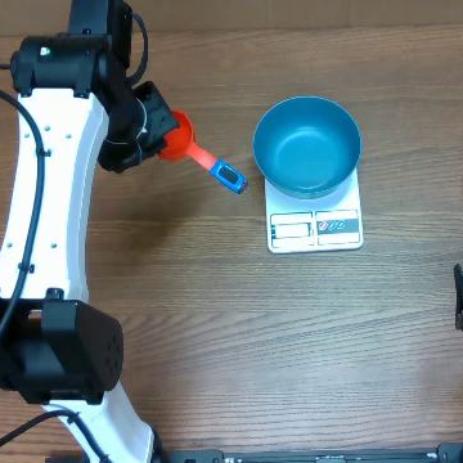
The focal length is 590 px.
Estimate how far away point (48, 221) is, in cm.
45.5
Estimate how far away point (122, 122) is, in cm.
60.9
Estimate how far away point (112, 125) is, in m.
0.60
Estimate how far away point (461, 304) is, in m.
0.74
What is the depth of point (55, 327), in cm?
42.7
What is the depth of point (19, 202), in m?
0.46
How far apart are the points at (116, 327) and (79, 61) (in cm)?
23.1
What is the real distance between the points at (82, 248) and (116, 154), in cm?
21.3
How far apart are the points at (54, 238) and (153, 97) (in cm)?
28.2
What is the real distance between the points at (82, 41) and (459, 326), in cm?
52.5
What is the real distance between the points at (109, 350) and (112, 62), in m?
0.25
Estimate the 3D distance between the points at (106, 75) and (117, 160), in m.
0.18
